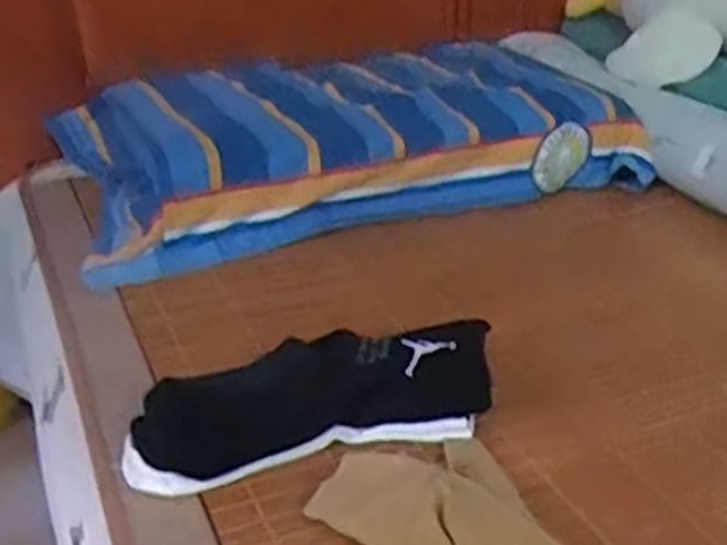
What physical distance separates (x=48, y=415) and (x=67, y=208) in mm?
250

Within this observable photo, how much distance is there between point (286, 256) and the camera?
36.21 inches

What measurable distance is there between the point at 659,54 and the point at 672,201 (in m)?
0.264

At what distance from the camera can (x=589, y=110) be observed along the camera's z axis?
1.058 metres

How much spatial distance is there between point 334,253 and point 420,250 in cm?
8.8

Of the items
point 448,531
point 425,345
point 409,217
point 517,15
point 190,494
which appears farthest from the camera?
point 517,15

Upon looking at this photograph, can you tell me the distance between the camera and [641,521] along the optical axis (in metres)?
0.566

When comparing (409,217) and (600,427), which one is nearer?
(600,427)

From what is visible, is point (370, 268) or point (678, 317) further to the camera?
point (370, 268)

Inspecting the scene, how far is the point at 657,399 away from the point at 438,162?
41.0 centimetres

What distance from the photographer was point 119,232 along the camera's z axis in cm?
89.9

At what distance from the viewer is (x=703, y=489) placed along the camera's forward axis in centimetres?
58.8

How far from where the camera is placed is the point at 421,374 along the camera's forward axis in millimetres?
656

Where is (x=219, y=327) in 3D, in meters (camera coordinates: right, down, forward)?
(-0.127, 0.048, 0.785)

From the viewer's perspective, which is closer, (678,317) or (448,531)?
(448,531)

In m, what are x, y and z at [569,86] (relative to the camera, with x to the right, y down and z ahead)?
(0.253, -0.228, 1.089)

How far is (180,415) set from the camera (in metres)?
0.609

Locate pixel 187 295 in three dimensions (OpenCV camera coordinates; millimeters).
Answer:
(-167, 22, 844)

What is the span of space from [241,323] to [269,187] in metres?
0.191

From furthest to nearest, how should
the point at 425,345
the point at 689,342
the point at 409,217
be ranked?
the point at 409,217 > the point at 689,342 > the point at 425,345

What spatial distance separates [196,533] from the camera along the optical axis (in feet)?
1.801

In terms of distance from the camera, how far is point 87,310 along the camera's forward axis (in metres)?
0.811

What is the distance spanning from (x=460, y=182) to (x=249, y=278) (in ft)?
0.910
